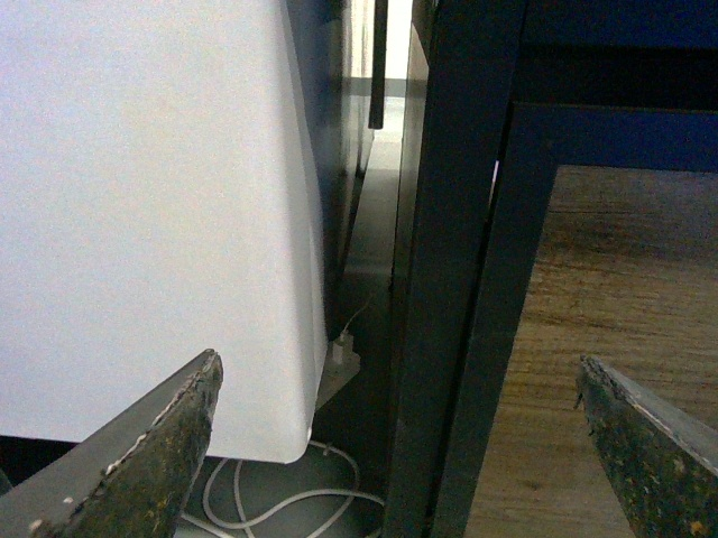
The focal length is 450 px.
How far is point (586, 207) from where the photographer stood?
0.774ft

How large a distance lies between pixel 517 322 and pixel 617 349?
73 mm

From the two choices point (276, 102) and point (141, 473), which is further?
point (276, 102)

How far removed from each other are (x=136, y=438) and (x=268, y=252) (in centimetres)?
19.4

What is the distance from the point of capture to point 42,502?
5.9 cm

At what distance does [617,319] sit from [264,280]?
217 mm

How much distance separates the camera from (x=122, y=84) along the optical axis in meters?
0.212

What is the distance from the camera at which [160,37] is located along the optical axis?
7.87 inches

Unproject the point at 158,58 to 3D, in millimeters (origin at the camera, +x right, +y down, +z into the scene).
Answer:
(-92, -99, 205)

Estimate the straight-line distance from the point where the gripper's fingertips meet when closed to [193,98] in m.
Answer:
0.178

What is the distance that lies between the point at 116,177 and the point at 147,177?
0.058 feet

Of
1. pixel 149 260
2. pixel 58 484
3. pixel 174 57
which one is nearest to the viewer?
pixel 58 484

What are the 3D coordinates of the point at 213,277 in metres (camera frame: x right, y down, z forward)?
(-0.087, 0.002, 0.269)

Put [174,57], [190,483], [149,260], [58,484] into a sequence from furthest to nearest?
[149,260]
[174,57]
[190,483]
[58,484]

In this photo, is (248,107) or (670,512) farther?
(248,107)

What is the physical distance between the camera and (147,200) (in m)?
0.245

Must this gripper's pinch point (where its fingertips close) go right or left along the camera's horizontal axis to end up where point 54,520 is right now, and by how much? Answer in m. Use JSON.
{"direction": "left", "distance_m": 0.047}

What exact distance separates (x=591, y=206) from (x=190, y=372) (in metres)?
0.222

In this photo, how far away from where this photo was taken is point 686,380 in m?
0.290

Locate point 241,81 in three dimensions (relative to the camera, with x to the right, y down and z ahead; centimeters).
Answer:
(-5.5, -9.1, 20.9)

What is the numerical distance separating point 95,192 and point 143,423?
21.5cm

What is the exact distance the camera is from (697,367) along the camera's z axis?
284 mm

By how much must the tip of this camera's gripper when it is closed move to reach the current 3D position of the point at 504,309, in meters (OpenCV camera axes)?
(0.078, 0.000, 0.163)

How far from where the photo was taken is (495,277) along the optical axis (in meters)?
0.253

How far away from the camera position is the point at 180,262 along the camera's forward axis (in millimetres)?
265

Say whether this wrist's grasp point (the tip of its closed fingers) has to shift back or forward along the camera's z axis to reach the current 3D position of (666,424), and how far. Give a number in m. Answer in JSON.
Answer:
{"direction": "back", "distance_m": 0.026}

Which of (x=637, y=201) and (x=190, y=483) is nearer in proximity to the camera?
(x=190, y=483)
